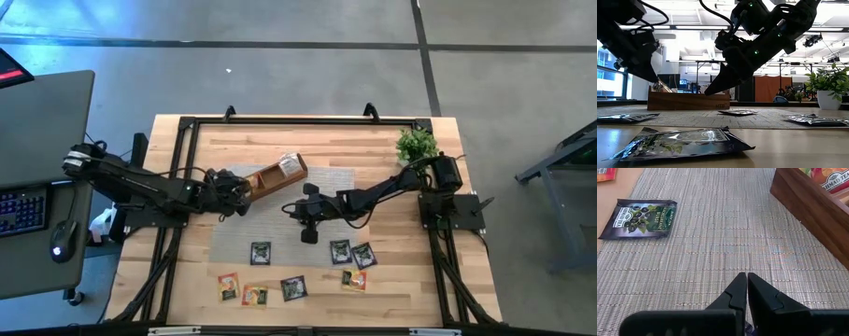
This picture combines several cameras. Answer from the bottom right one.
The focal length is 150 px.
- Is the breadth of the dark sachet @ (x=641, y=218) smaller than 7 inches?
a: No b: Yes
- b
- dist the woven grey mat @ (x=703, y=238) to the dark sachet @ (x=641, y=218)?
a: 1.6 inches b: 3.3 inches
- b
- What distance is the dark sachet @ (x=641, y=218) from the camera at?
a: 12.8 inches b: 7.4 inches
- b
